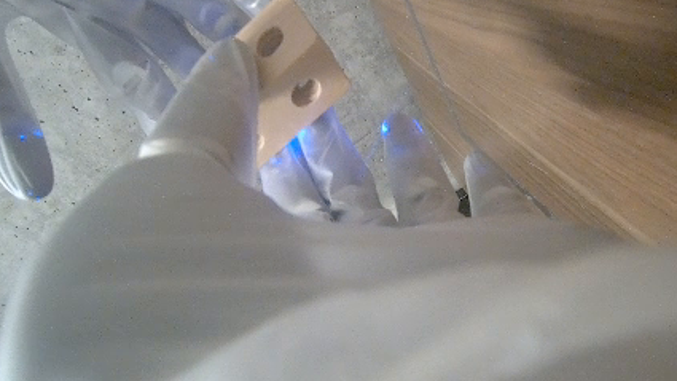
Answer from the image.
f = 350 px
Operator: How far back from the lens is point 553,3? No need to be exact. Spell it out.
Robot: Eighteen centimetres
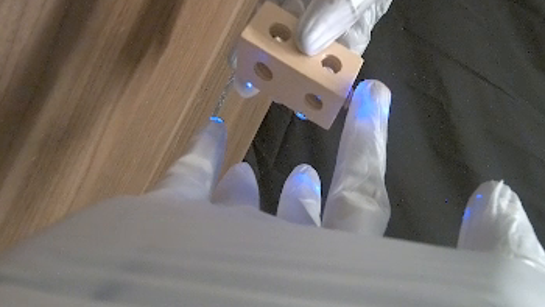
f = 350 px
Operator: How far back from the lens is point 408,75? No need to be exact. Spell it out.
Robot: Seventy-two centimetres
